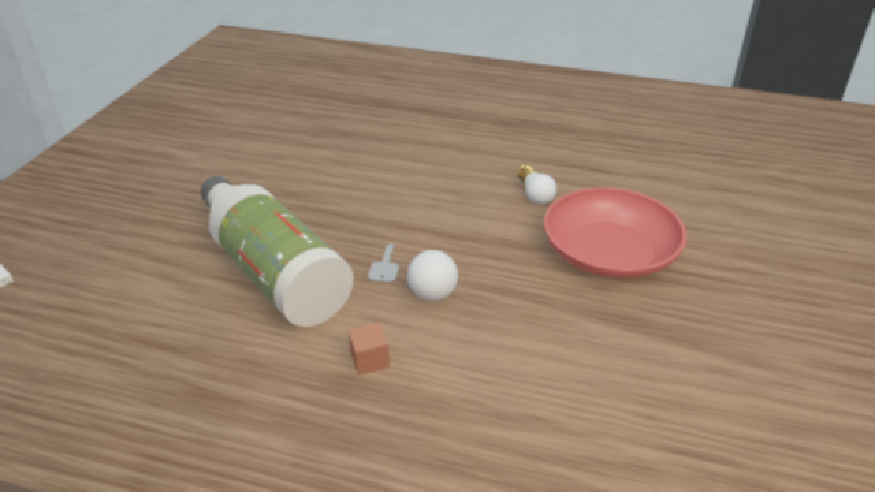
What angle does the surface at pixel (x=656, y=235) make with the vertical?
57 deg

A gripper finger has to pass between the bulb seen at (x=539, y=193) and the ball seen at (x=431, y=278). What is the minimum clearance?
143 mm

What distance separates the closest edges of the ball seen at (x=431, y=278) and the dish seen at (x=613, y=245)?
93 mm

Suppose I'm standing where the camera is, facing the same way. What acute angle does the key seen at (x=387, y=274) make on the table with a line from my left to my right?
83 deg

